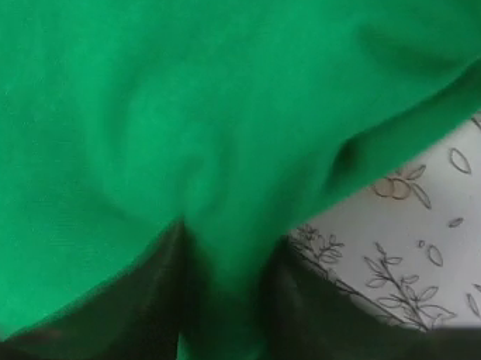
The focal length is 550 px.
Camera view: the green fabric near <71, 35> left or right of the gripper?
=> left
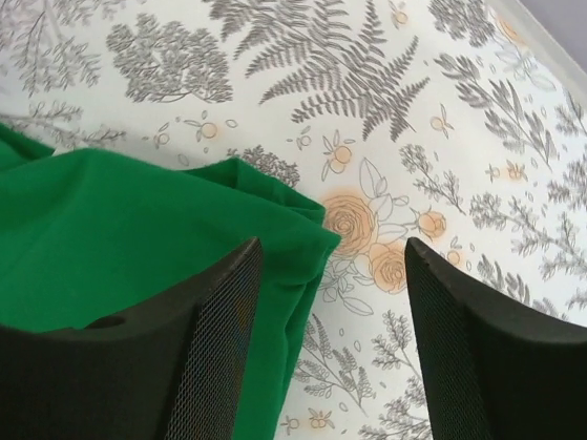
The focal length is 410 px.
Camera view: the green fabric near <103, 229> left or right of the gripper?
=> left
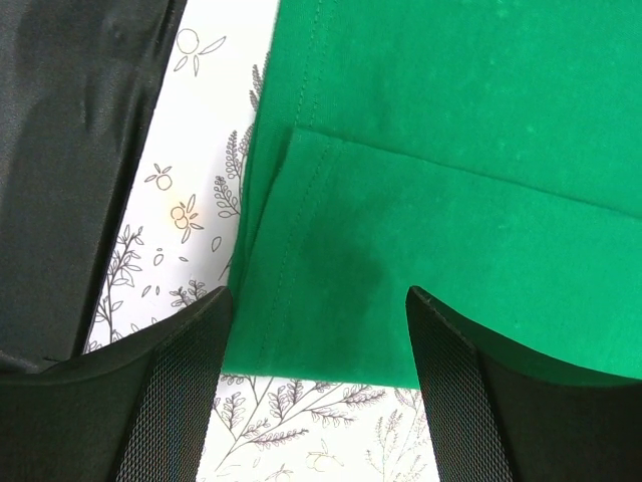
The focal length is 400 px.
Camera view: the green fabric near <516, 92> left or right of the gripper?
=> right
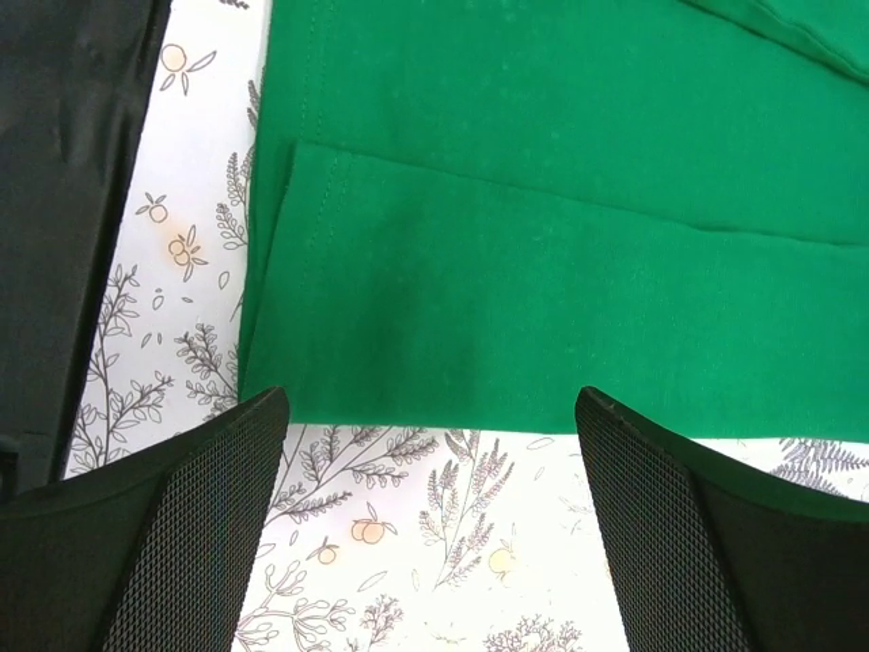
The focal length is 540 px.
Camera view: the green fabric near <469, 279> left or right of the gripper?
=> right
